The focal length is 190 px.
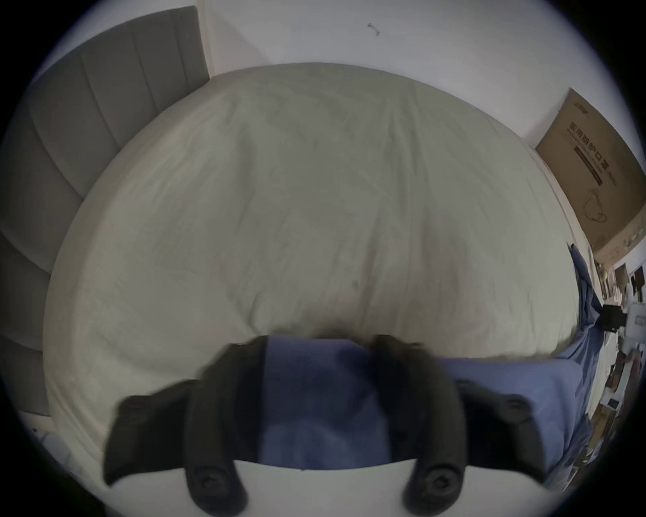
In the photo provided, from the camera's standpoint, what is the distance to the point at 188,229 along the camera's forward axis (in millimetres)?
122

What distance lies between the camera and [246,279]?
109mm

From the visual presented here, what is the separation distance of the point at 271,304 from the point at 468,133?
0.405 meters

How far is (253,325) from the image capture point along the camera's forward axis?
0.098 meters

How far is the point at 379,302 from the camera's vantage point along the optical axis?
4.20 inches

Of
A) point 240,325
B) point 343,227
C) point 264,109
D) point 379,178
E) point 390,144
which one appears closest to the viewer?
point 240,325

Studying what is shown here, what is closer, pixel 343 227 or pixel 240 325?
pixel 240 325

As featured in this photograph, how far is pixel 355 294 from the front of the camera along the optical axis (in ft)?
0.355

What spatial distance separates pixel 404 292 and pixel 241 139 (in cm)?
21.4

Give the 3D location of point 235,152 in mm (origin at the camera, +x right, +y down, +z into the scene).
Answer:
(-88, -107, 159)

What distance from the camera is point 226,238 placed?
119 millimetres

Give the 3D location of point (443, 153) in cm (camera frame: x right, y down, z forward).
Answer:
(14.5, -12.8, 17.9)

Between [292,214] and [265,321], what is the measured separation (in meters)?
0.072

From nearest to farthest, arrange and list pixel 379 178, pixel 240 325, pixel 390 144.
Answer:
pixel 240 325
pixel 379 178
pixel 390 144

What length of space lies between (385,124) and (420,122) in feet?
0.240

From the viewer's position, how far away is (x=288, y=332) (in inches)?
3.87

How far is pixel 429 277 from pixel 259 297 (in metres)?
0.108

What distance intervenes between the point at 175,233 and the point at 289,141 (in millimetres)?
135

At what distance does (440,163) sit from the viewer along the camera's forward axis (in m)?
0.169

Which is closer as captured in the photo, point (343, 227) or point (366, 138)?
point (343, 227)

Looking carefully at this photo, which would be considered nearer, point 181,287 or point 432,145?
point 181,287

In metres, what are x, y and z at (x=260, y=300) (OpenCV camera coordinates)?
(-0.036, 0.024, 0.104)

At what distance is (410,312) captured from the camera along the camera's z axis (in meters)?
0.105
